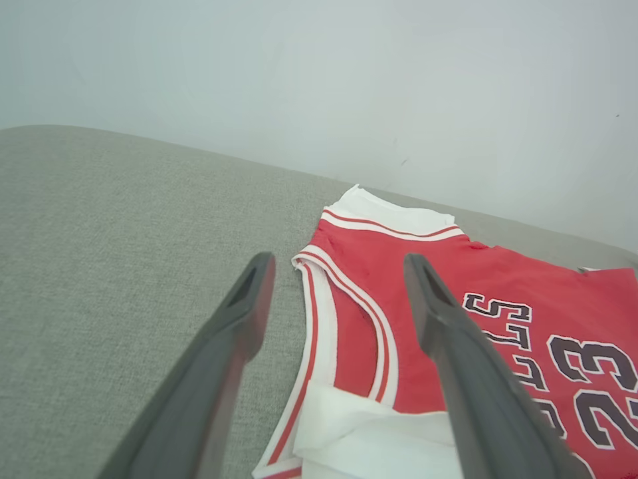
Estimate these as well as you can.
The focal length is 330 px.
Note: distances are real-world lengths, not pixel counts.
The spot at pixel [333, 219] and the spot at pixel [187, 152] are 9 inches apart.
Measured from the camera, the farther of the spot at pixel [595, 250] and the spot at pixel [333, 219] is the spot at pixel [595, 250].
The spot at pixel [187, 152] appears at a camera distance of 16 inches.
